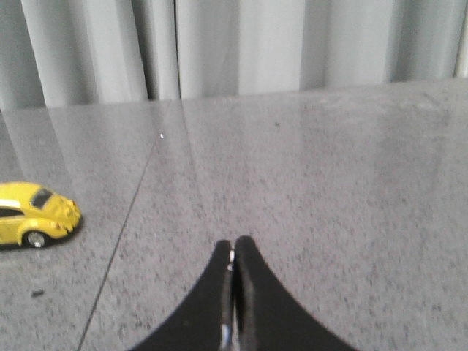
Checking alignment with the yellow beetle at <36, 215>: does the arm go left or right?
left

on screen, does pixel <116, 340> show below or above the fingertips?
below

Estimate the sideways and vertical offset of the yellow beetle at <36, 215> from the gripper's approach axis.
148 mm to the left and 56 mm down

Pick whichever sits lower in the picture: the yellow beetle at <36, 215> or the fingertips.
the fingertips

